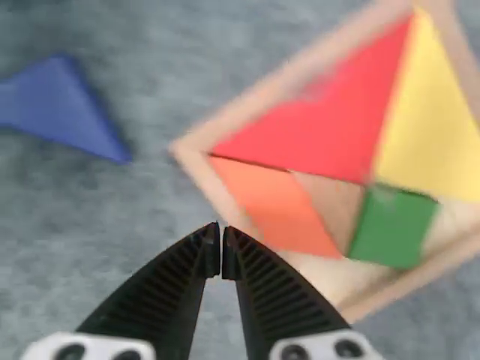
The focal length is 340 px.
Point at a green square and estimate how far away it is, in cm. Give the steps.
Position in the image: (390, 226)
Opposite edges: (382, 264), (405, 190)
Apparent span = sqrt((405 - 382)**2 + (264 - 190)**2) = 77 px
Actual span ~ 3.8 cm
Depth = focal length * actual span / apparent span = 340 * 3.8 / 77 = 16.8 cm
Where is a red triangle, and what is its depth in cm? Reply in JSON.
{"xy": [322, 121], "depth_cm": 14.1}
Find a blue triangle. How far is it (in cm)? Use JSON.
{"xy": [61, 109], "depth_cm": 13.3}
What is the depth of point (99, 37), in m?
0.14
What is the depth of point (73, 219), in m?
0.15
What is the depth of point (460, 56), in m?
0.14
